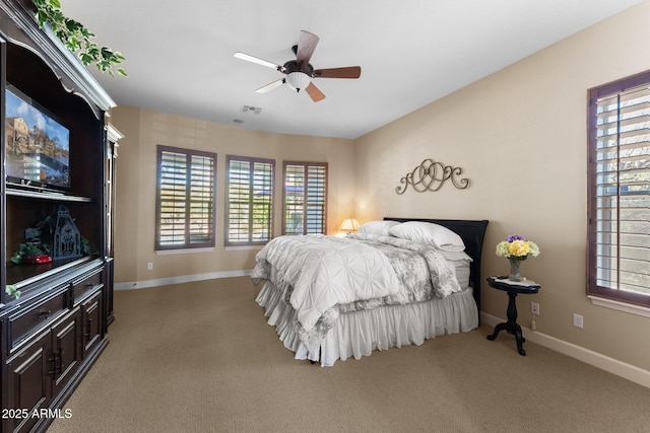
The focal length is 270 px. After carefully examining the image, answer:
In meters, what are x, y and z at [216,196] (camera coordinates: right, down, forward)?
(-2.07, -0.39, 5.23)

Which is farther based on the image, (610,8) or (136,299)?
(136,299)

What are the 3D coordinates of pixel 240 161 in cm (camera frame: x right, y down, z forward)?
(-169, -109, 543)

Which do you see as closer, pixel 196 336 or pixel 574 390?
pixel 574 390

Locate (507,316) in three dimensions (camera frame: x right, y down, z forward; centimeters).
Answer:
(193, 106, 288)

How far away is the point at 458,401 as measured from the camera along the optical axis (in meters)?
1.93

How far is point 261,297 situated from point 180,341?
4.01ft

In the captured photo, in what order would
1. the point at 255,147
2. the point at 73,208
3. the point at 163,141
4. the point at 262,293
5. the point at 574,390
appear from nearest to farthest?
the point at 574,390 → the point at 73,208 → the point at 262,293 → the point at 163,141 → the point at 255,147

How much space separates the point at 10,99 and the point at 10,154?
34 cm

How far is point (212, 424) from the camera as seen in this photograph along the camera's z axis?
5.57 feet

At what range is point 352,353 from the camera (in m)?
2.53

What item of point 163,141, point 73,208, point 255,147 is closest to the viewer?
point 73,208

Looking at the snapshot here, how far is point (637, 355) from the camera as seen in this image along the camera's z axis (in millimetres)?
2164

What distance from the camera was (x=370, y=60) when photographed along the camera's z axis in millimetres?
3014

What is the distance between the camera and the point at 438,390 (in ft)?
6.70

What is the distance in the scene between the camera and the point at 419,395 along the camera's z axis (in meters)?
1.98

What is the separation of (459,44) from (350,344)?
310cm

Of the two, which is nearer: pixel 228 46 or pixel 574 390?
pixel 574 390

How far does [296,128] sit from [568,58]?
13.3 ft

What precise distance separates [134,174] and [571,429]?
19.1 feet

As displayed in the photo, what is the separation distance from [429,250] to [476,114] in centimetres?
191

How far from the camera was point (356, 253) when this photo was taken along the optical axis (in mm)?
2672

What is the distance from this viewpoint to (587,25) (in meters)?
2.42
